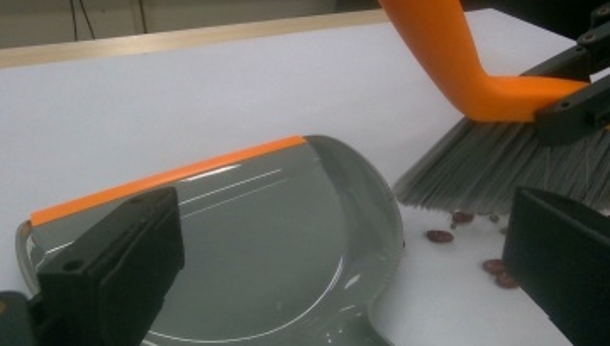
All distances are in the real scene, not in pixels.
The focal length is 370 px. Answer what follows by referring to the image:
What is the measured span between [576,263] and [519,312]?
14.9 cm

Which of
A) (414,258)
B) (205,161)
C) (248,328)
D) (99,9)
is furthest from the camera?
(99,9)

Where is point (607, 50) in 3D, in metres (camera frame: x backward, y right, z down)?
(-0.180, 0.148, -0.060)

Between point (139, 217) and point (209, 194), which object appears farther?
point (209, 194)

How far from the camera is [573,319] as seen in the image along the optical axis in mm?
67

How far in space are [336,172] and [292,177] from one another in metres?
0.03

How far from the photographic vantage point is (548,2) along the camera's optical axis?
32.98 inches

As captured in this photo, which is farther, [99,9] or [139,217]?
[99,9]

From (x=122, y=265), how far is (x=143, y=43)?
16.62 inches

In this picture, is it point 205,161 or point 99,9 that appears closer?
point 205,161

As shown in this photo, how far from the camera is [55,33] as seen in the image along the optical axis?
3.867 feet

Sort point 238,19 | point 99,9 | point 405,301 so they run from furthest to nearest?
point 238,19 > point 99,9 > point 405,301

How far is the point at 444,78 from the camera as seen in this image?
0.506ft

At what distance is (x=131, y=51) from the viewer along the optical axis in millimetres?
397

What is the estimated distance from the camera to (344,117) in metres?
0.32

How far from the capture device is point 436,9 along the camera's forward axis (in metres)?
0.13

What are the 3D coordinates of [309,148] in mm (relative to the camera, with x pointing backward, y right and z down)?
(-266, 3, -18)

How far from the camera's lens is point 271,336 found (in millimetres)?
162

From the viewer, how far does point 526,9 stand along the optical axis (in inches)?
34.56

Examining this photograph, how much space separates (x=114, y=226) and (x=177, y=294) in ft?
0.37

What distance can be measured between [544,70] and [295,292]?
165mm

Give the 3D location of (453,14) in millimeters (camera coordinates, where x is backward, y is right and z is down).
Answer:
(-137, 55, -59)

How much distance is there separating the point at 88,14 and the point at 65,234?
4.315 ft
